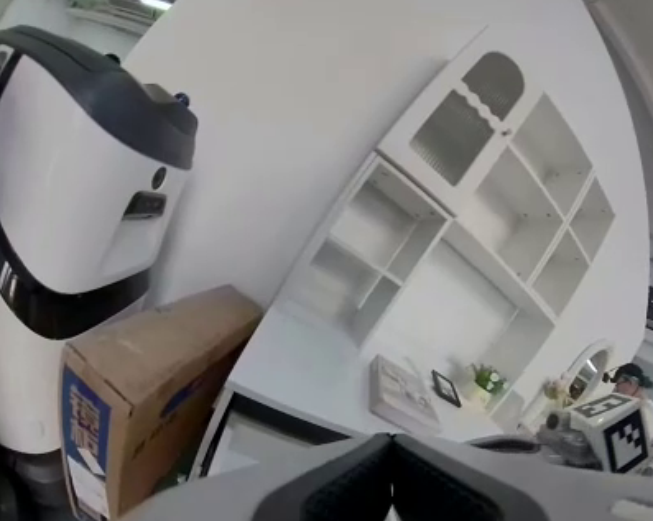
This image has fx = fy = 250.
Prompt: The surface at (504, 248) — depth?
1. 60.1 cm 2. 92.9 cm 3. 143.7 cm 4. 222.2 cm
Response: 2.

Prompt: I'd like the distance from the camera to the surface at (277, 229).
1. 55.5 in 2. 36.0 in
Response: 2.

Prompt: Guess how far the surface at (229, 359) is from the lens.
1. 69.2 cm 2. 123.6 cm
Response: 1.

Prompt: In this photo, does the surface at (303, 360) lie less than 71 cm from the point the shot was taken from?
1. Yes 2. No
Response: 1.

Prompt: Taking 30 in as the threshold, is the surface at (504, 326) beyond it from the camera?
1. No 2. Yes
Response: 2.

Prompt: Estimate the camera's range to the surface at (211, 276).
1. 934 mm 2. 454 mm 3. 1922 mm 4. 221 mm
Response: 1.

